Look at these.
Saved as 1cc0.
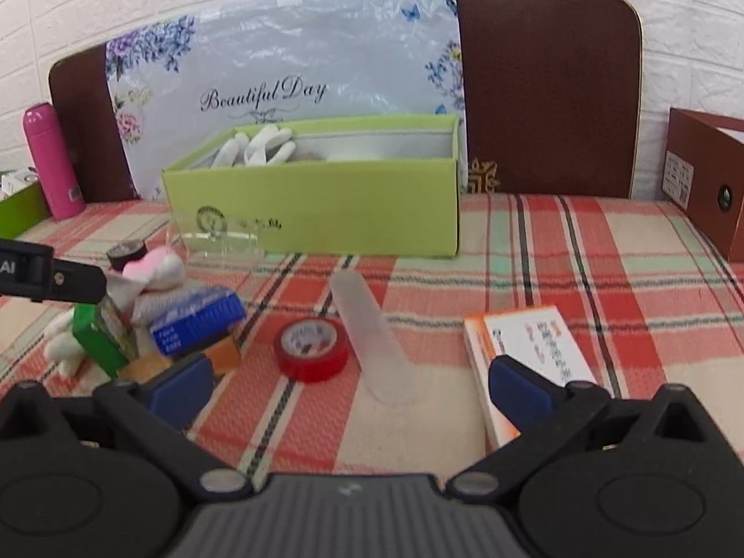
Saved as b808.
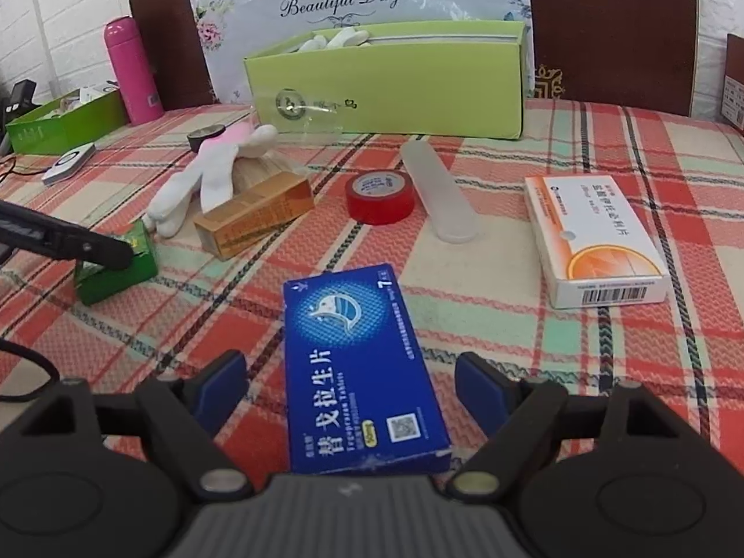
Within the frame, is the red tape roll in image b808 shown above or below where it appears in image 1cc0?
Above
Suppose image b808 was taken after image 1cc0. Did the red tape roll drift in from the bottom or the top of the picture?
The bottom
